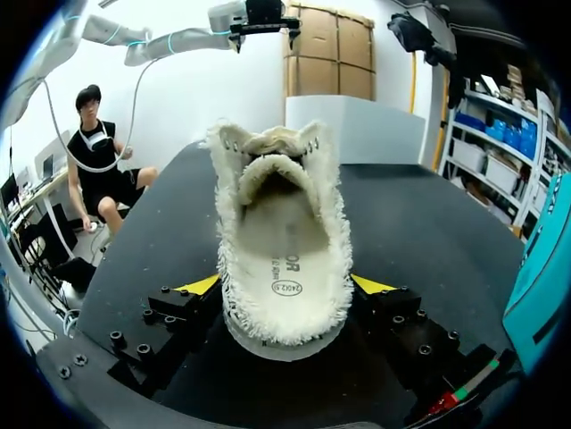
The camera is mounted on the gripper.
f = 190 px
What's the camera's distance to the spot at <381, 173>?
Approximately 33.9 centimeters
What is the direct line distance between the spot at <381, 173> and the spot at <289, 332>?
Approximately 35.3 centimeters
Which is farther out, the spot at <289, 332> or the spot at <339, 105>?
The spot at <339, 105>
